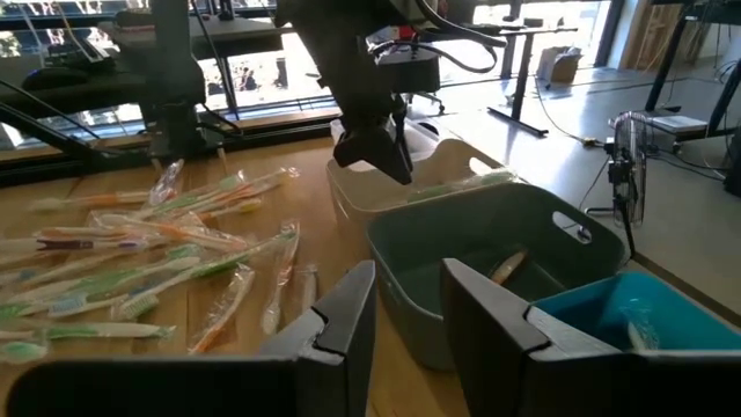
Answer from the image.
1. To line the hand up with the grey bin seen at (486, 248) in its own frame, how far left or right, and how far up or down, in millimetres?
112 mm right and 136 mm down
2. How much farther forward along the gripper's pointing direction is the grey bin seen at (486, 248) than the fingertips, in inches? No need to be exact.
11 in
